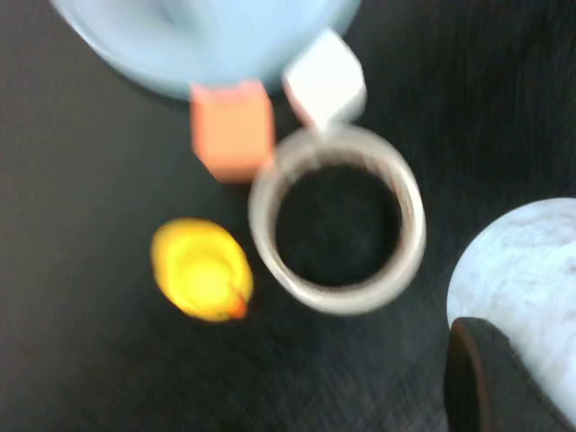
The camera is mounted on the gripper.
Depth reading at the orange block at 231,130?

0.300m

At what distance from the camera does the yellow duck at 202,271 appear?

0.297m

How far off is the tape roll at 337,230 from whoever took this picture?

0.320m

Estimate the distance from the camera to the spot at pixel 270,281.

0.315m

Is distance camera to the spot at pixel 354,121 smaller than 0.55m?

yes

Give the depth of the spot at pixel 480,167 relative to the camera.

0.325m

